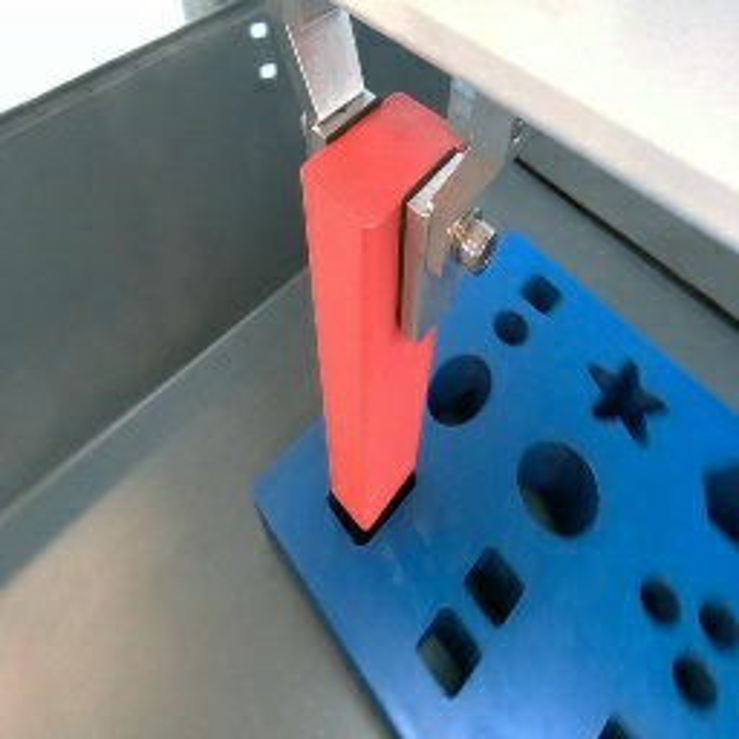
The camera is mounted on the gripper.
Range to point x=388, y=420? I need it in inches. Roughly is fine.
7 in
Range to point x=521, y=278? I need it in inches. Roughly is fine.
12 in
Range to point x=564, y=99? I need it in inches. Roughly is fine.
3 in
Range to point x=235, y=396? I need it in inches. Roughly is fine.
13 in
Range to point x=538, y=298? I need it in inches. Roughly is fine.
12 in
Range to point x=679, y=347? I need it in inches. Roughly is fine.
13 in
